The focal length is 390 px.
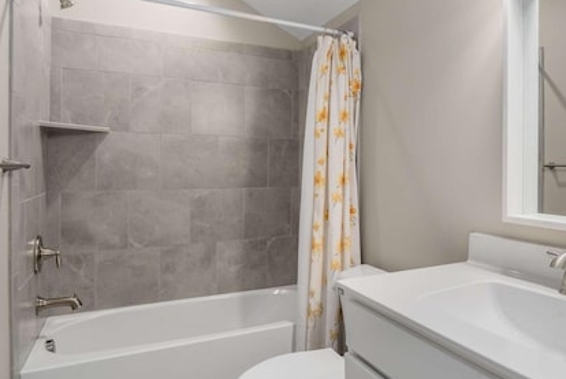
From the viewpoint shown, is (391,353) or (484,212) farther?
(484,212)

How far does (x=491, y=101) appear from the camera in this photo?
131 centimetres

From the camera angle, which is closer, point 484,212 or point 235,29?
point 484,212

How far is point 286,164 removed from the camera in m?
2.89

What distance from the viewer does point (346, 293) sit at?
1139mm

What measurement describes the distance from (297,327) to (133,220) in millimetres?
1205

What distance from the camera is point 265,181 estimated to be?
284 centimetres

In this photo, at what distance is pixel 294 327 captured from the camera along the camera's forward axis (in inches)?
87.3

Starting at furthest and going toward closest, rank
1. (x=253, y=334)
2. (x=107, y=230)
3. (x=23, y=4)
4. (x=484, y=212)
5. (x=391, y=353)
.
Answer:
(x=107, y=230) → (x=253, y=334) → (x=23, y=4) → (x=484, y=212) → (x=391, y=353)

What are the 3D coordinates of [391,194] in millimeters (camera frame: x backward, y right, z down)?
(-1911, 552, 26)

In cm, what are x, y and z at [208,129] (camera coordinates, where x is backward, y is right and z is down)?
(-268, -48, -40)

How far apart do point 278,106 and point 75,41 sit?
4.14 ft

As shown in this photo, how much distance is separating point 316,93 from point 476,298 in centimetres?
135

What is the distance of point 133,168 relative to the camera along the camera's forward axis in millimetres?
2540

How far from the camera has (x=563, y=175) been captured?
1.14 metres

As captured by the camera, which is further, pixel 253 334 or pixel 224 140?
pixel 224 140

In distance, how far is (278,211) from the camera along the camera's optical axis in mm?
2887

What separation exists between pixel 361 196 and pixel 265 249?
38.4 inches

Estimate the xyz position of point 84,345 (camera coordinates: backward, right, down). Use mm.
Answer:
(-2384, -1083, 861)

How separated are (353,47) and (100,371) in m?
1.98

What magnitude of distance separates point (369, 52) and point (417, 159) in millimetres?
699

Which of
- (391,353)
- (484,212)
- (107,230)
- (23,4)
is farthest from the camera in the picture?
(107,230)

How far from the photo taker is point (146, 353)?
196 cm
